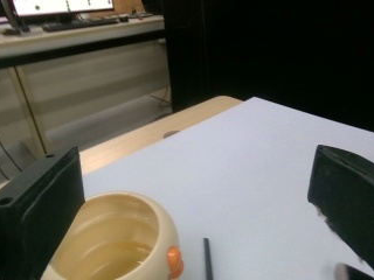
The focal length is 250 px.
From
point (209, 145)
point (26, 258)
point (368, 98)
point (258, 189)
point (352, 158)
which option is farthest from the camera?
point (368, 98)

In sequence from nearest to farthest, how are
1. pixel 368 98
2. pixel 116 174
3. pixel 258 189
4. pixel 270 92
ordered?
pixel 258 189, pixel 116 174, pixel 368 98, pixel 270 92

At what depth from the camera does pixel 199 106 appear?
0.66m

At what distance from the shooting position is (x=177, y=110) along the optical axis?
1.57 metres

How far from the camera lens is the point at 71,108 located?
4.804 feet

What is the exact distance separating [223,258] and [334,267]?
0.11 m

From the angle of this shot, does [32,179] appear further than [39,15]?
No

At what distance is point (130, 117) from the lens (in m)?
1.98

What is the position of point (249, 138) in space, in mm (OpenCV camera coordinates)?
(116, -3, 482)

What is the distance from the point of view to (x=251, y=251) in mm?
277

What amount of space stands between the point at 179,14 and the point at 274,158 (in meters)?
1.12

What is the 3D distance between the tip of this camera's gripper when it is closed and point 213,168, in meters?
0.29

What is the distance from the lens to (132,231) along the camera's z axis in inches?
9.23

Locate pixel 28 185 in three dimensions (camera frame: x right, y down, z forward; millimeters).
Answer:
(-43, 12, 65)

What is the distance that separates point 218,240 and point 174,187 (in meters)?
0.10

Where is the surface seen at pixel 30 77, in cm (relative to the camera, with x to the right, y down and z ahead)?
(-80.8, -32.2, 124.3)

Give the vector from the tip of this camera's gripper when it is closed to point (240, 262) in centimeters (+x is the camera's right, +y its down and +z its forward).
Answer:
(5.3, 12.0, 15.1)

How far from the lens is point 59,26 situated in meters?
1.45

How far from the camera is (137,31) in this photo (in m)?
1.21

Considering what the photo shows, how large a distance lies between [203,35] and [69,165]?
1.49 m

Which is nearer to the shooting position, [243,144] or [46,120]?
[243,144]

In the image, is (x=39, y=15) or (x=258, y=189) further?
(x=39, y=15)

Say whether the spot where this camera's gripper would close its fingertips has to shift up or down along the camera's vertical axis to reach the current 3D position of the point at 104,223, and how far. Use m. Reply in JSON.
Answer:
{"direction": "down", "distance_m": 0.068}

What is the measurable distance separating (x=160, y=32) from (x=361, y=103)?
93.1 centimetres

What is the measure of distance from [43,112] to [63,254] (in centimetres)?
138.5

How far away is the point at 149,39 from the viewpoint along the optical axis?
1.23 meters

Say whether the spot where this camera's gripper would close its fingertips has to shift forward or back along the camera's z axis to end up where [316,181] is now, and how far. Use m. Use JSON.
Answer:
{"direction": "back", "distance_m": 0.024}
